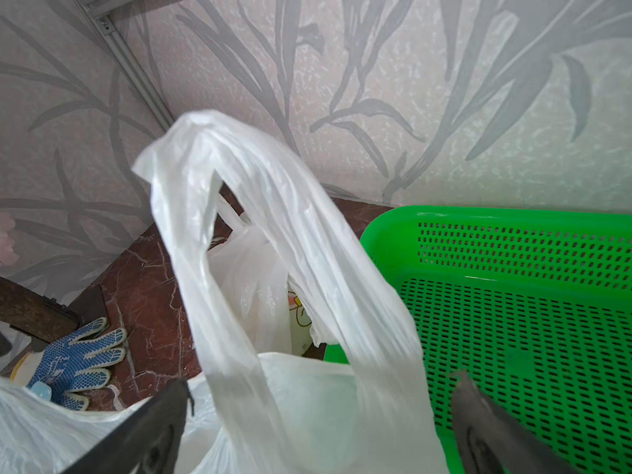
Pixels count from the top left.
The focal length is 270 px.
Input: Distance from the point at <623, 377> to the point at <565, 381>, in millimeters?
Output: 52 millimeters
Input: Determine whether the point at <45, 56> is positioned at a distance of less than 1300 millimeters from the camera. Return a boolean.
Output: true
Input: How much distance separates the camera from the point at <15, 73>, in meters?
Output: 0.508 meters
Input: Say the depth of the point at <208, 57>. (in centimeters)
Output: 51.9 centimeters
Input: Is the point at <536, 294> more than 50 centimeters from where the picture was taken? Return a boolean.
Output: false
